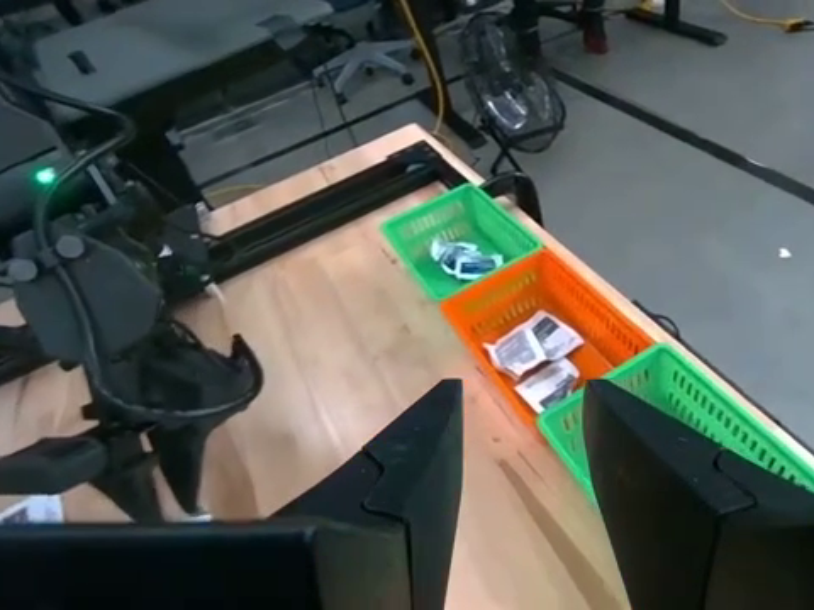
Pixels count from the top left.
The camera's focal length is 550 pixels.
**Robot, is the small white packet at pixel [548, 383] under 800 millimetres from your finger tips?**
yep

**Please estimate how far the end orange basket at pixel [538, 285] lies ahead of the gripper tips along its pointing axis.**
Around 0.39 metres forward.

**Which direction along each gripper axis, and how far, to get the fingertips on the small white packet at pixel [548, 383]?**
Move 0.05 metres right, 0.16 metres down and 0.30 metres forward.

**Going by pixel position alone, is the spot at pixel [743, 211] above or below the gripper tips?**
In the photo, the spot at pixel [743, 211] is above the gripper tips.

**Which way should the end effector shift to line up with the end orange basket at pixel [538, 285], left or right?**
The end orange basket at pixel [538, 285]? right.

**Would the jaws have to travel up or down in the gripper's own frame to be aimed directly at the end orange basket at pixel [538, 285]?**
To aim directly at the end orange basket at pixel [538, 285], the end effector must shift, in its own frame, down.

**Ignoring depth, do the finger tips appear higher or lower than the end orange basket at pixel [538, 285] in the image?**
The finger tips are lower in the image.

